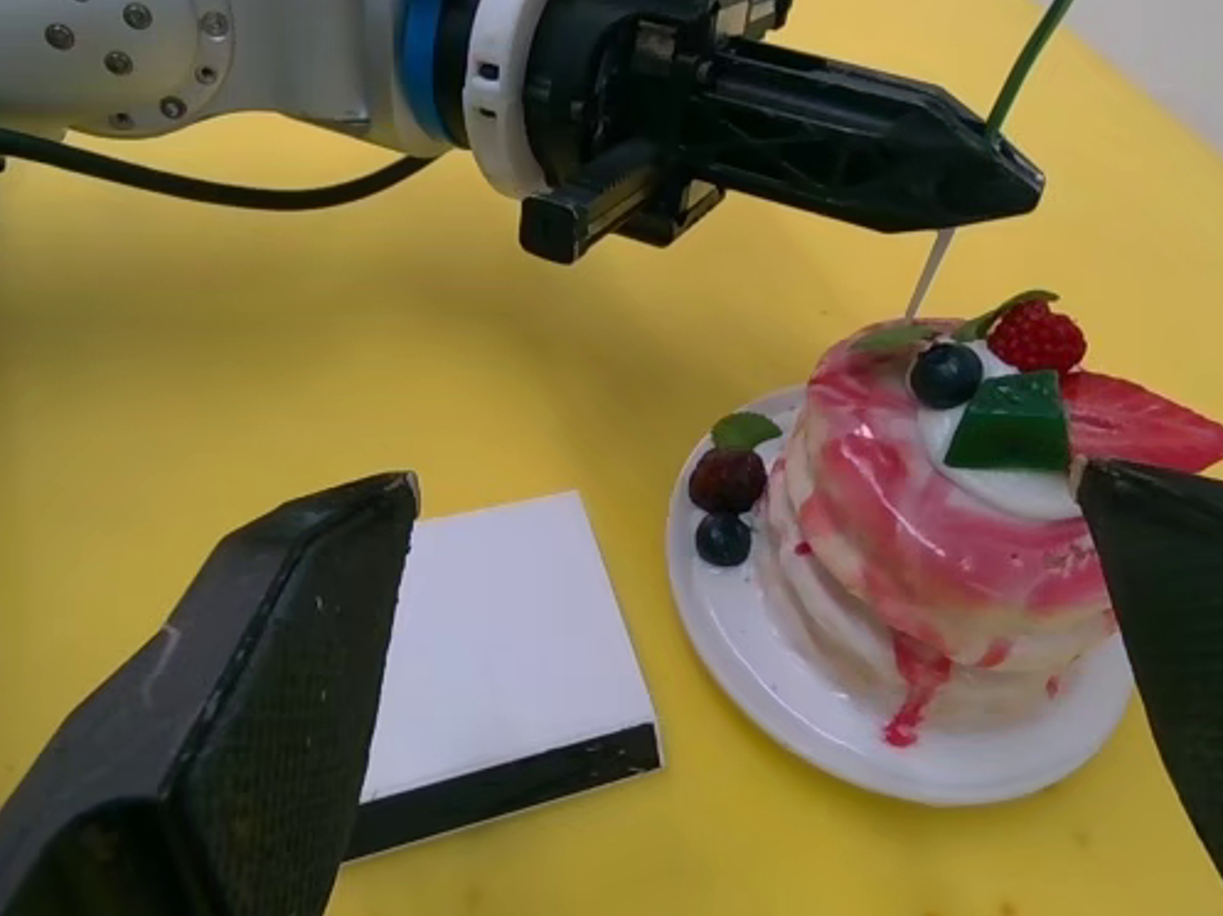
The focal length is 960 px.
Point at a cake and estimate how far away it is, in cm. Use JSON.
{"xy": [924, 552], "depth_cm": 18.7}
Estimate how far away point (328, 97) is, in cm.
23.0
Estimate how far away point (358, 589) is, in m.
0.084
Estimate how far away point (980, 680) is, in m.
0.199
